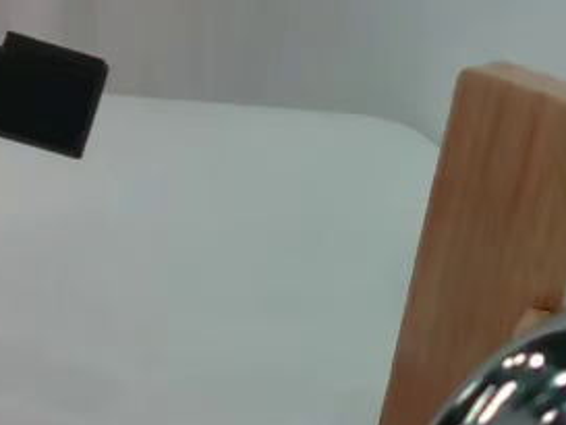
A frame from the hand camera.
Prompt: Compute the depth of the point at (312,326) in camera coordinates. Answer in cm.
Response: 45.4 cm

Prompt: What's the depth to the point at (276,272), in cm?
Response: 49.3 cm

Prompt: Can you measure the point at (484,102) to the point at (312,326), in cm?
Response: 22.1 cm

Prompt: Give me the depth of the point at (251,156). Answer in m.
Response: 0.610 m

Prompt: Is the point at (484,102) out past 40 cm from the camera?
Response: no

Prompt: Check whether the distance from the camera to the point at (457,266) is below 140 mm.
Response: no

